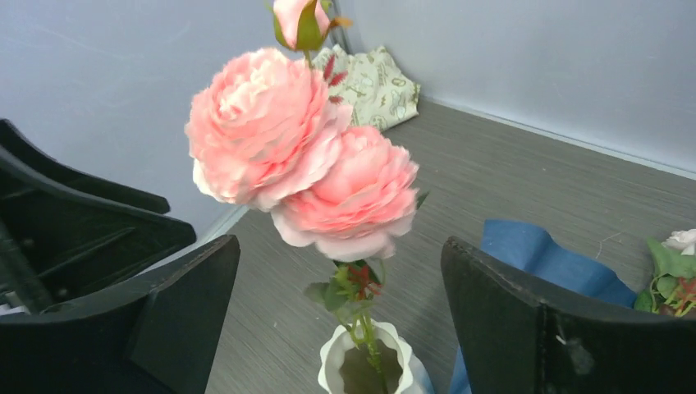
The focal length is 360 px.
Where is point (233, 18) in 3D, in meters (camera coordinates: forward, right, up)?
(0.623, -0.195, 0.323)

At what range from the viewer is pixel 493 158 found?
624 millimetres

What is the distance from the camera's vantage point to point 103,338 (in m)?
0.067

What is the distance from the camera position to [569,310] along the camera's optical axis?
70mm

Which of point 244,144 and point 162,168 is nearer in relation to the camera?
point 244,144

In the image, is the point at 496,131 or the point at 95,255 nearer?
the point at 95,255

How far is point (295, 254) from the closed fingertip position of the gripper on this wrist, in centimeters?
48.3

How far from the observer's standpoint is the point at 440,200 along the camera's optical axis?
60.3cm

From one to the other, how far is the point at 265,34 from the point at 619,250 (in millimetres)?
687

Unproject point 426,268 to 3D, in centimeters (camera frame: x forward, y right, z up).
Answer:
(53.8, 12.5, -10.2)

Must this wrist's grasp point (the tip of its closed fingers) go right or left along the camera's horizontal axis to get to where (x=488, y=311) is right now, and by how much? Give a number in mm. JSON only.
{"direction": "right", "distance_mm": 45}

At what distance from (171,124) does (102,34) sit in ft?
0.541

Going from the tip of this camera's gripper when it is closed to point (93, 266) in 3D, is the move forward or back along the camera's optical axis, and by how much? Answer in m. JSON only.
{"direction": "forward", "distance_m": 0.041}

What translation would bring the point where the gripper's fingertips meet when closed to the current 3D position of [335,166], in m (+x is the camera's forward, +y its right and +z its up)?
(0.009, -0.001, 0.034)

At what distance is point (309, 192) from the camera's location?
157mm

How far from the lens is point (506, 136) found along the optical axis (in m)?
0.645

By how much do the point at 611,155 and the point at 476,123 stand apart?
0.737 feet

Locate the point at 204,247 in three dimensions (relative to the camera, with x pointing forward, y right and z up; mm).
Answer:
(125, -49, -16)

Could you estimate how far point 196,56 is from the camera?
60.5cm

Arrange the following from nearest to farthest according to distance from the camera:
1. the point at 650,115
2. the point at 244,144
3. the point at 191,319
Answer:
the point at 191,319, the point at 244,144, the point at 650,115

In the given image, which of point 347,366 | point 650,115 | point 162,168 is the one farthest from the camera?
point 162,168

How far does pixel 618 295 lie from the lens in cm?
39.8

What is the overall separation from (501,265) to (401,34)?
69.0 centimetres

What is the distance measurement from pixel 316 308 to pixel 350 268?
371 millimetres

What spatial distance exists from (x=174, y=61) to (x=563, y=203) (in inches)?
26.02

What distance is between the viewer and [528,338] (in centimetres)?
8.0

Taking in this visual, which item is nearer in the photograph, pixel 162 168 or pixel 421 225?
pixel 421 225
